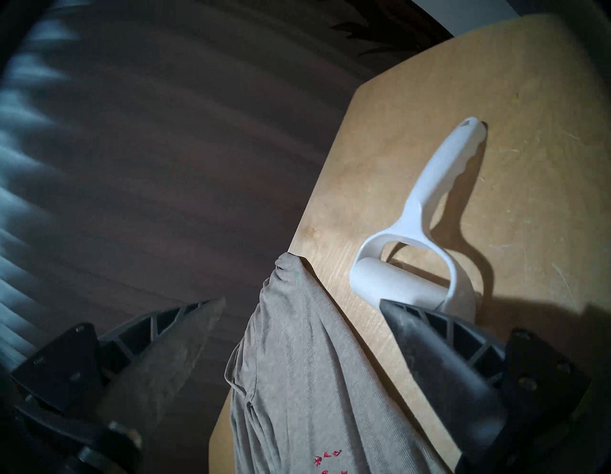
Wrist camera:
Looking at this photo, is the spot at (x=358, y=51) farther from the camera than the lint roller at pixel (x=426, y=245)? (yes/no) Yes.
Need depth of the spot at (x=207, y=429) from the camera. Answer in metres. About 1.466m.
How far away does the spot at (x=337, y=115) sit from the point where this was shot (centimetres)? About 108.1cm.
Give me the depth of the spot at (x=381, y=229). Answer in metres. About 0.278m.
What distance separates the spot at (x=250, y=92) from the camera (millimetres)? About 970mm.
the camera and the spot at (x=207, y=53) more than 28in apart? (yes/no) Yes.
